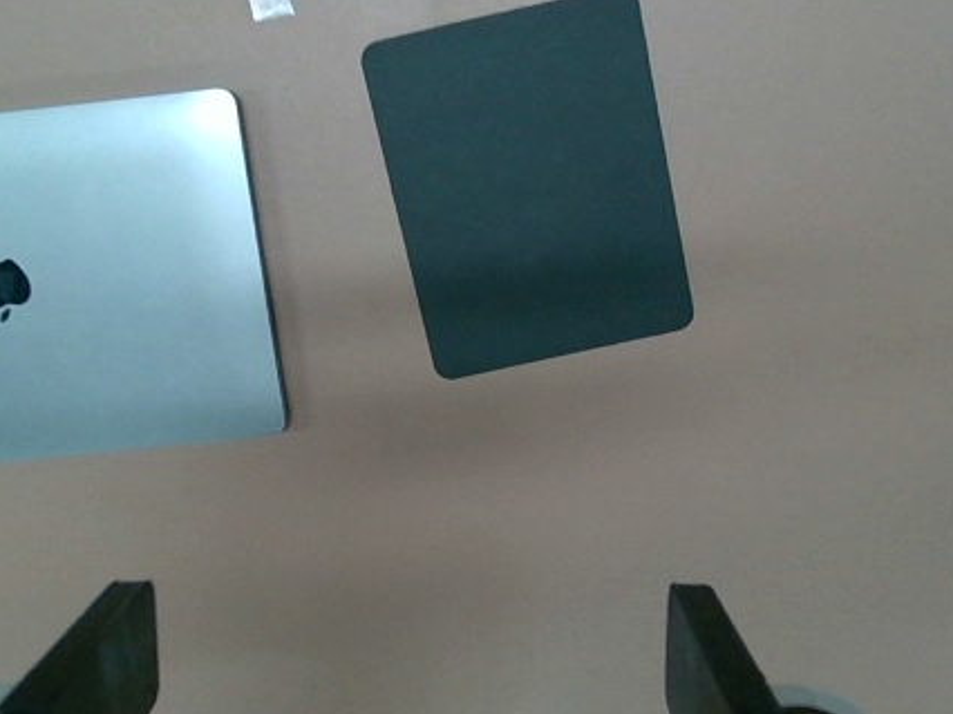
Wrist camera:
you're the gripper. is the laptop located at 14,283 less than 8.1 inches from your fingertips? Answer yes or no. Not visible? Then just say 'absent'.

no

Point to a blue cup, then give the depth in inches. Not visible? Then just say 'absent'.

absent

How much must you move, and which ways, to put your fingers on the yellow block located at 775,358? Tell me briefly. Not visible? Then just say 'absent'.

absent

